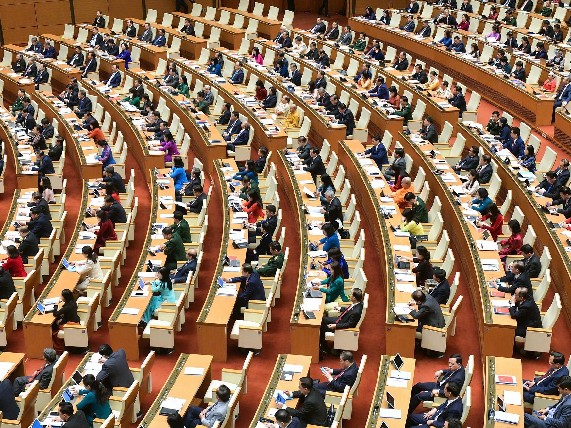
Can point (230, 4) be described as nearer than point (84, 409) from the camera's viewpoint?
No

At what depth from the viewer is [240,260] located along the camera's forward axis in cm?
1097

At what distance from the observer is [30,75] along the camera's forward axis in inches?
858

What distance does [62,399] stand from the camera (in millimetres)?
8182

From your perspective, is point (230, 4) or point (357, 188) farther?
point (230, 4)

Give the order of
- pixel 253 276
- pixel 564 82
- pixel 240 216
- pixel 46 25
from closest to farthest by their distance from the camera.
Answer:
pixel 253 276, pixel 240 216, pixel 564 82, pixel 46 25

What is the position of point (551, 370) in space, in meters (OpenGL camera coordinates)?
(3.05, -1.80, -8.17)

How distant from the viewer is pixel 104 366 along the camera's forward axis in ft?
27.5

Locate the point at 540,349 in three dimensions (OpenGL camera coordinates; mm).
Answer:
(3304, -1754, -9227)

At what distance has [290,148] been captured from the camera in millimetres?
16078

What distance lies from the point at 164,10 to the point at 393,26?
966 cm

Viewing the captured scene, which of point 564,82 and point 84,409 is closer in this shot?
point 84,409

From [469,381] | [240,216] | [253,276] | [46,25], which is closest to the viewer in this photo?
[469,381]

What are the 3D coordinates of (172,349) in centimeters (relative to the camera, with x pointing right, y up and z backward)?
(-159, -191, -1004)

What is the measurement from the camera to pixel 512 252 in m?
11.1

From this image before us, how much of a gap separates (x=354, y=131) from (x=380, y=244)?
503 cm

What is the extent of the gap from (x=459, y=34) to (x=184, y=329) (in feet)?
47.5

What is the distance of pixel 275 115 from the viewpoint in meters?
16.9

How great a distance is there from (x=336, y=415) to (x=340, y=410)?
65 millimetres

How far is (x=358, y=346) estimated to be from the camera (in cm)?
999

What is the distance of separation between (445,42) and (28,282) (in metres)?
14.7

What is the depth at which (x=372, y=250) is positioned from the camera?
497 inches

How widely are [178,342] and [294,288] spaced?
2185 millimetres
